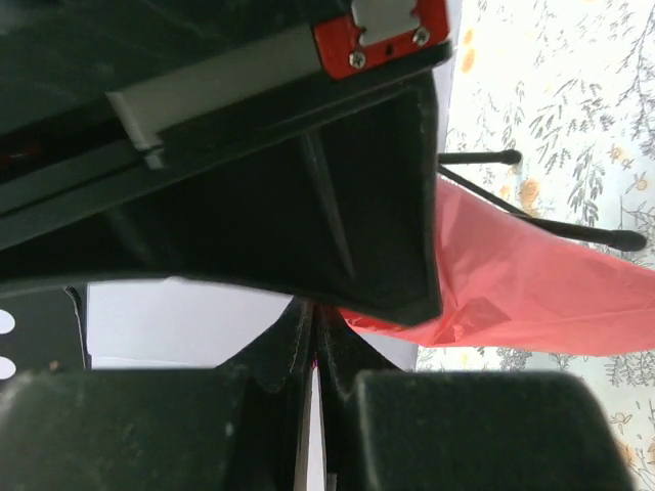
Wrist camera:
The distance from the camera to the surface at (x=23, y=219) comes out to 6.6 centimetres.
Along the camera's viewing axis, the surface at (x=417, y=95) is 7.2 centimetres out.
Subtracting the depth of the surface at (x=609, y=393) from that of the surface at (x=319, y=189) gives -26.8 centimetres.
